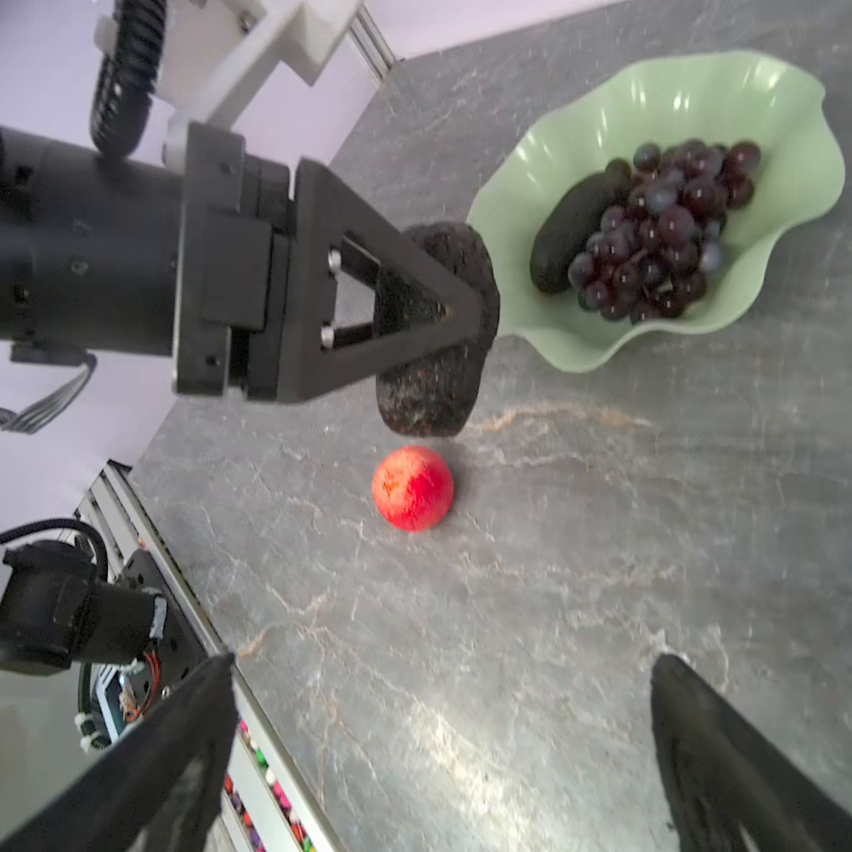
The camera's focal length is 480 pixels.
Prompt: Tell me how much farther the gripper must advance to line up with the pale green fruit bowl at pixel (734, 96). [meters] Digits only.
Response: 0.287

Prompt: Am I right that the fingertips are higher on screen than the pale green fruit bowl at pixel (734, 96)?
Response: no

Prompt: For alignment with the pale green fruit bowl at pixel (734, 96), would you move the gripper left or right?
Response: right

